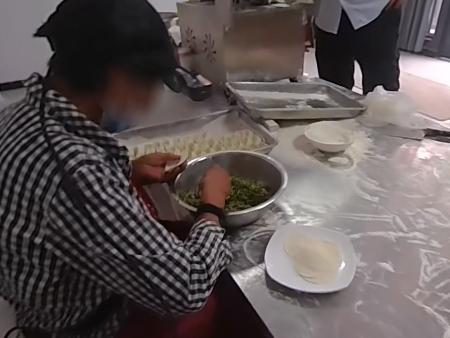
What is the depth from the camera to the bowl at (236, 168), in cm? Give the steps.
Opposite edges: (172, 190), (284, 189)
Physical span across the line of sight ≈ 28.2 cm
Span in the image = √((284 - 172)² + (190 - 189)²) = 112 px
Focal length ≈ 350 px
Distance = focal length × physical span / span in the image = 350 × 28.2 / 112 = 88.1 cm
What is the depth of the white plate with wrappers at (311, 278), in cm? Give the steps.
Opposite edges: (264, 259), (356, 259)
Physical span across the line of sight ≈ 19.5 cm
Span in the image = 356 - 264 = 92 px
Distance = focal length × physical span / span in the image = 350 × 19.5 / 92 = 74.2 cm
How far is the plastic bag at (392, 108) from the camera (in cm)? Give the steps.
Opposite edges: (364, 106), (414, 106)
Physical span across the line of sight ≈ 18.8 cm
Span in the image = 414 - 364 = 50 px
Distance = focal length × physical span / span in the image = 350 × 18.8 / 50 = 131.6 cm
